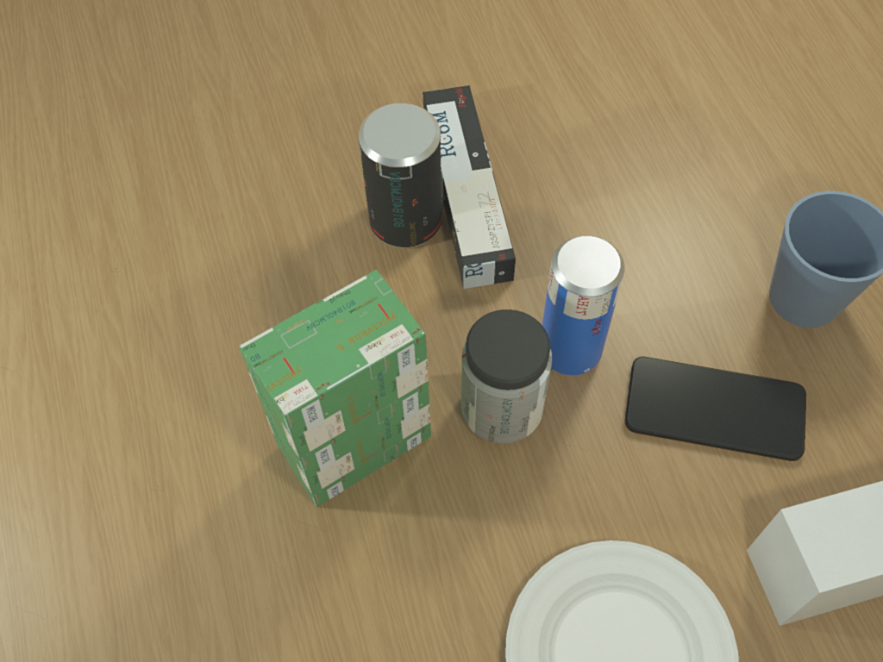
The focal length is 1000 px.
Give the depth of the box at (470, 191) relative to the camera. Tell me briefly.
I'd estimate 878 millimetres.
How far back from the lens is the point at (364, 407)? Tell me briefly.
Roughly 686 millimetres.
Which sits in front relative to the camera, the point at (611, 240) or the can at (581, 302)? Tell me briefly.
the can at (581, 302)
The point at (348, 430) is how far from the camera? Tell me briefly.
Somewhere near 700 millimetres.
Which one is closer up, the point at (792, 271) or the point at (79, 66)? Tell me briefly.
The point at (792, 271) is closer to the camera.
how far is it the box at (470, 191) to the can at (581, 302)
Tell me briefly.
Close to 201 millimetres.
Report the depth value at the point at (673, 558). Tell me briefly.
737 millimetres or so.
